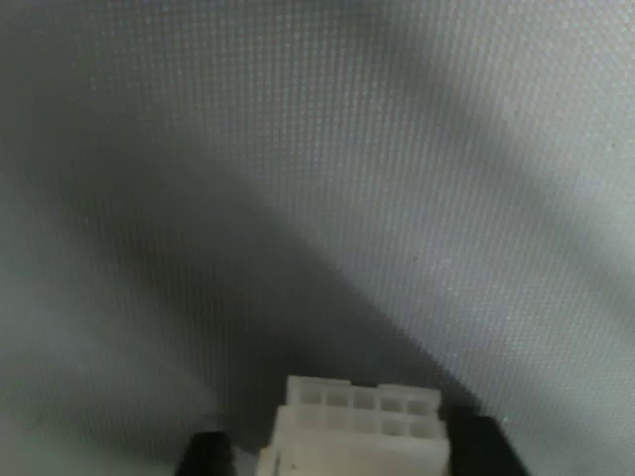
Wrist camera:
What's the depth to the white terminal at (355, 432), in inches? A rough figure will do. 4 inches
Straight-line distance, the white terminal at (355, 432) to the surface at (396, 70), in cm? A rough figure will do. 5 centimetres
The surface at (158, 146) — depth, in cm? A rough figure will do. 8 centimetres
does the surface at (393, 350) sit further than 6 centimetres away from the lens yes
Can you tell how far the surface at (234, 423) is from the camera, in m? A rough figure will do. 0.11 metres
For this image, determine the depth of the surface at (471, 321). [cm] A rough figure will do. 9 centimetres
